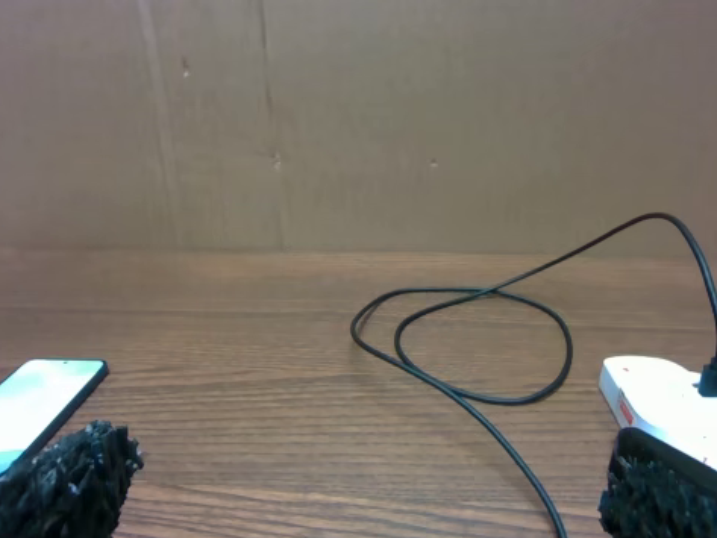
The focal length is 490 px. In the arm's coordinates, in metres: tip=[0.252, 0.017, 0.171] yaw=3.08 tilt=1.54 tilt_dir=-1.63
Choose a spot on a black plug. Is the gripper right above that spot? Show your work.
Black plug: at (716, 376)
Where the gripper would land: below the image
Gap right in the image ≈ 0.202 m
Gap up in the image ≈ 0.166 m
Image right, in the arm's axes = (cos(yaw), sin(yaw)) = (cos(3.08), sin(3.08)) = (-0.998, 0.062)
Image up, in the arm's axes = (-sin(yaw), cos(yaw)) = (-0.062, -0.998)
Move = gap right × image right + gap up × image up = 0.202 × (-0.998, 0.062) + 0.166 × (-0.062, -0.998) = (-0.212, -0.153) m
New position = tip + move = (0.252, 0.017) + (-0.212, -0.153) = (0.040, -0.136) m
Distance to move = √((-0.212)² + (-0.153)²) = 0.261 m
Lined up (within 0.02 m)? 0.261 ≥ 0.02, so no
